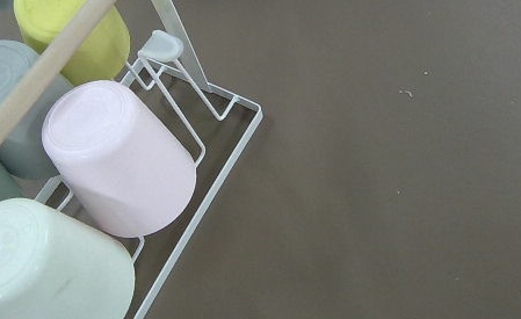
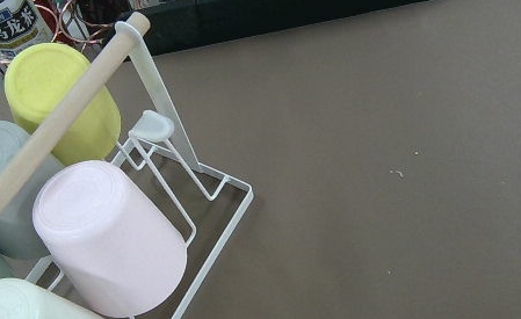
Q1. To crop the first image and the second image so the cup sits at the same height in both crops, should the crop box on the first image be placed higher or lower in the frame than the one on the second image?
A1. higher

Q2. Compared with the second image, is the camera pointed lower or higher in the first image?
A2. lower

